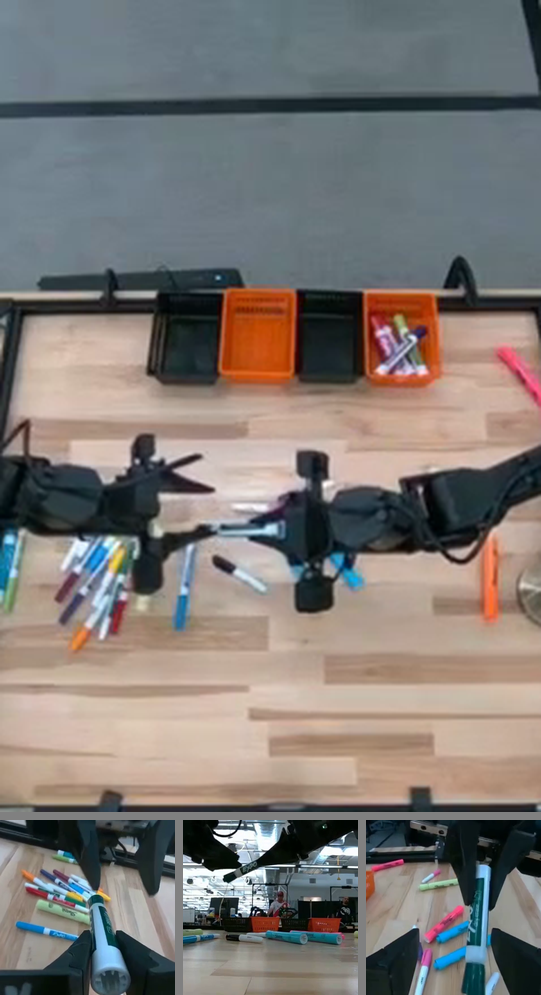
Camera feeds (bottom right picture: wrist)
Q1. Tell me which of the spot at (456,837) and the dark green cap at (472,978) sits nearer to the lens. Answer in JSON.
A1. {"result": "dark green cap at (472,978)"}

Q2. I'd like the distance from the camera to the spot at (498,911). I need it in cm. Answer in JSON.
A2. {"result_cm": 37.8}

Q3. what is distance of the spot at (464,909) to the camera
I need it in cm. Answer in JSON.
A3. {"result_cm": 37.7}

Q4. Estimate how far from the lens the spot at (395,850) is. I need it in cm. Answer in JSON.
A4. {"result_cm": 70.4}

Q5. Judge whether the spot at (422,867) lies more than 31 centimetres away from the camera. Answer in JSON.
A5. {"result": true}

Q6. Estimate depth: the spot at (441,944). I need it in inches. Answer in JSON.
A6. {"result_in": 12.0}

